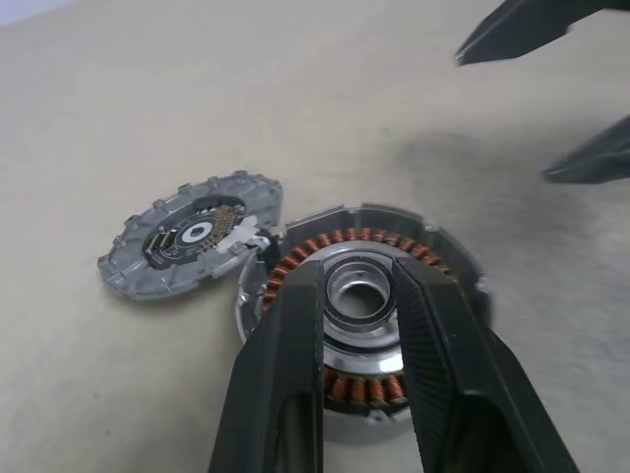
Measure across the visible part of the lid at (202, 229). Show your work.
Actual span ~ 8.9 cm
Opposite edges: (104, 279), (281, 190)
Span in pixels = sqrt((281 - 104)**2 + (279 - 190)**2) = 198 px
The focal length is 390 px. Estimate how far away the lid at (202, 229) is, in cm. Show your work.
Depth = focal length * actual span / span in pixels = 390 * 8.9 / 198 = 17.5 cm
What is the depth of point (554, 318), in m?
0.154
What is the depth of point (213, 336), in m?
0.161
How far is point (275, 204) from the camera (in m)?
0.179
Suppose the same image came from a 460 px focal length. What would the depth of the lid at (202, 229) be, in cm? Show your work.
Depth = focal length * actual span / span in pixels = 460 * 8.9 / 198 = 20.7 cm
